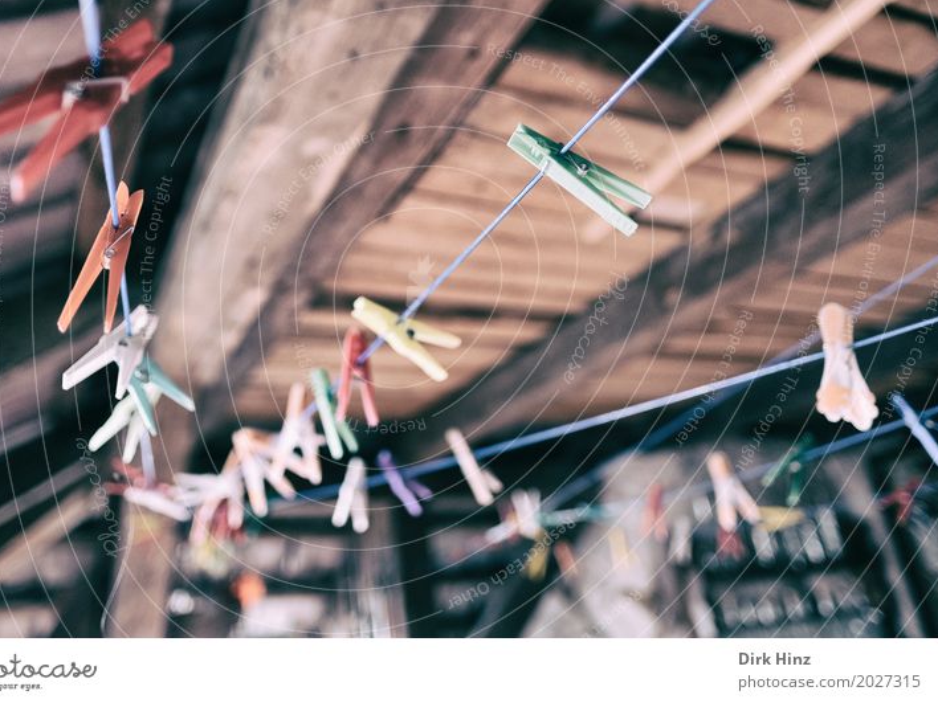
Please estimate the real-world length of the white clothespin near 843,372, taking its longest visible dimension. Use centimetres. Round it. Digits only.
6
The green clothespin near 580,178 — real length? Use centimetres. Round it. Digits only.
6
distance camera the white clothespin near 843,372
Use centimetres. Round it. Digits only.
44
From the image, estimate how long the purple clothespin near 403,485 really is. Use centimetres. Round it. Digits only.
7
